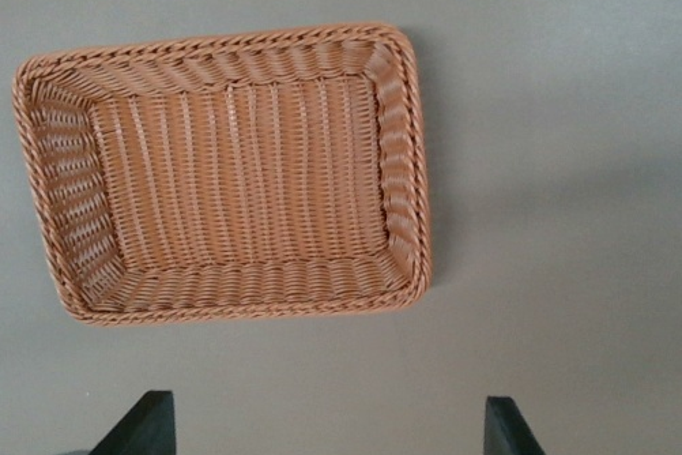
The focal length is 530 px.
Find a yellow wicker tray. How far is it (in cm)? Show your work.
Position in the image: (228, 175)
Opposite edges: (35, 198), (424, 161)
Size in pixels = √((424 - 35)² + (198 - 161)²) = 391 px
True size ≈ 34.4 cm
Distance = focal length × true size / size in pixels = 530 × 34.4 / 391 = 46.6 cm
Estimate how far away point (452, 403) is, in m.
0.562
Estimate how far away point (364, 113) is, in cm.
49.0
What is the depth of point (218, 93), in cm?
49.3
